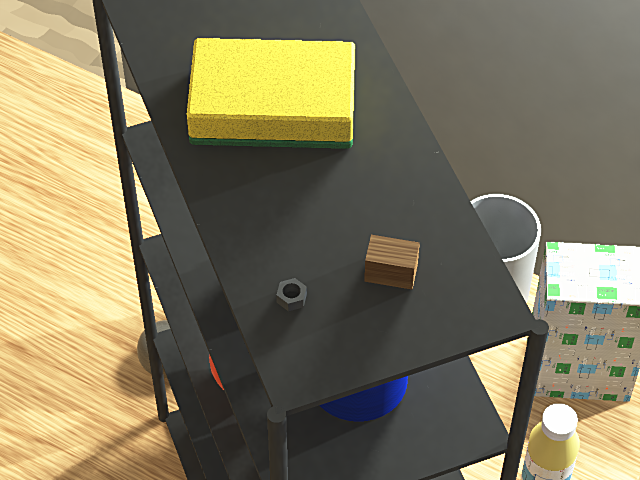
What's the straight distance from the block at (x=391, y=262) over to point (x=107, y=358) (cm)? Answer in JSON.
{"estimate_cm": 72}

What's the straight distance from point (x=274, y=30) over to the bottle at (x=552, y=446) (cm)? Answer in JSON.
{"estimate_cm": 52}

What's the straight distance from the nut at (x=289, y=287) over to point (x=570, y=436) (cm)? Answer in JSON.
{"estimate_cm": 54}

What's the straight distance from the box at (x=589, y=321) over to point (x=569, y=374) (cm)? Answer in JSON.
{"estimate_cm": 9}

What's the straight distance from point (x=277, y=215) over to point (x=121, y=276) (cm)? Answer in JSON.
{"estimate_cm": 70}

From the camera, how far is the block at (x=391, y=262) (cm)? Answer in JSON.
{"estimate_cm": 93}

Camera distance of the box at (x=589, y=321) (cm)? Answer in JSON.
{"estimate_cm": 146}

